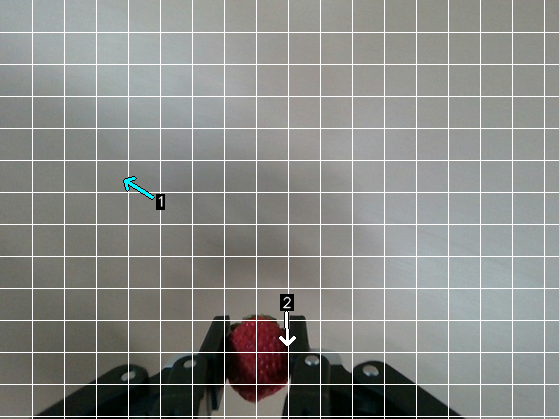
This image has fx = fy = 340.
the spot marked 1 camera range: 27 cm
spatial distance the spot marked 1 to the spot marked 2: 20 cm
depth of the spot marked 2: 14 cm
